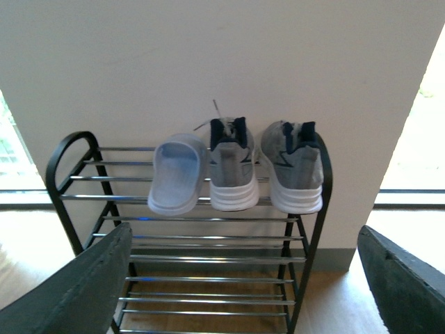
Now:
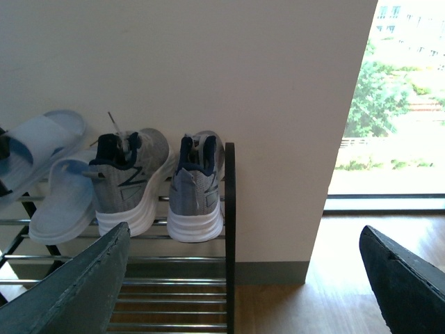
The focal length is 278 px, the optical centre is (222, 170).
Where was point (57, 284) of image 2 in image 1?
on the gripper
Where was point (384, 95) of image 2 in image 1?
hidden
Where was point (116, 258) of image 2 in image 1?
on the gripper
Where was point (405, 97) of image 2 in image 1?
hidden
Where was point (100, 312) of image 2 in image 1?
on the gripper
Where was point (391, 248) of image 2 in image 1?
on the gripper
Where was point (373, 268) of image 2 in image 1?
on the gripper
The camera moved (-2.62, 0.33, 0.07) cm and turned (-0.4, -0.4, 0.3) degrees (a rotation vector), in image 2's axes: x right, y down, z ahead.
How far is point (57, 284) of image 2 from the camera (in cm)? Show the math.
In image 1: it moves with the camera, so can't triangulate
Estimated depth ≈ 6.8 cm
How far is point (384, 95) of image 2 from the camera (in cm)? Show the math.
In image 1: hidden, so can't triangulate
Estimated depth ≈ 105.7 cm
